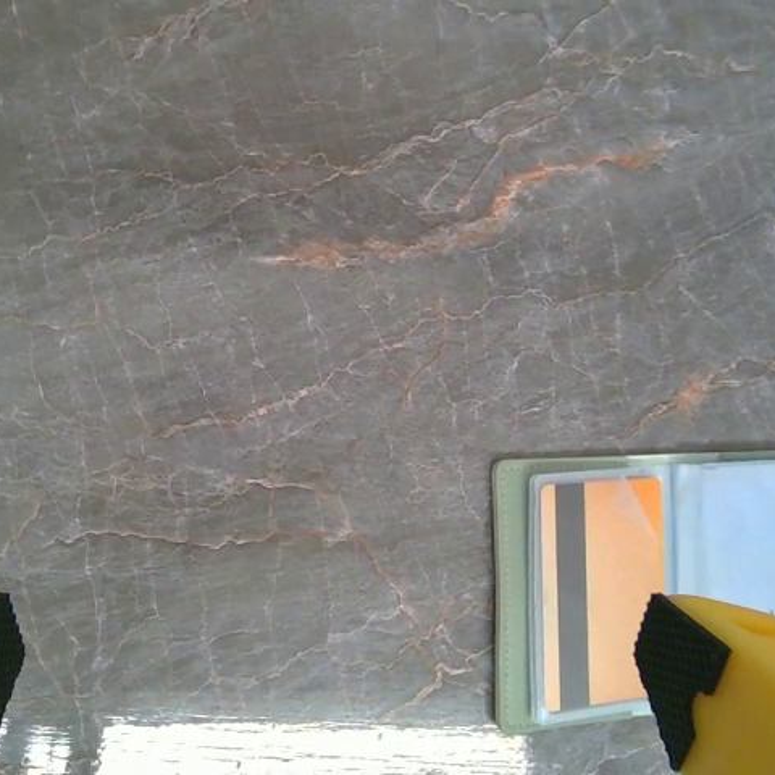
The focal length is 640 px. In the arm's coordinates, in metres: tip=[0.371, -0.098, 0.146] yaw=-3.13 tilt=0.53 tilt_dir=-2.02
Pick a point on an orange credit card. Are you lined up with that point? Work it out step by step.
Orange credit card: pixel (603, 525)
Where the gripper would land: (235, 496)
Error right in the image ≈ 0.141 m
Error up in the image ≈ -0.017 m
Image right, in the arm's axes = (cos(yaw), sin(yaw)) = (cos(-3.13), sin(-3.13)) = (-1.000, -0.012)
Image up, in the arm's axes = (-sin(yaw), cos(yaw)) = (0.012, -1.000)
Move = error right × image right + error up × image up = 0.141 × (-1.000, -0.012) + (-0.017) × (0.012, -1.000) = (-0.141, 0.015) m
New position = tip + move = (0.371, -0.098) + (-0.141, 0.015) = (0.230, -0.083) m
Distance to move = √((-0.141)² + 0.015²) = 0.142 m
Lined up (within 0.02 m)? 0.142 ≥ 0.02, so no
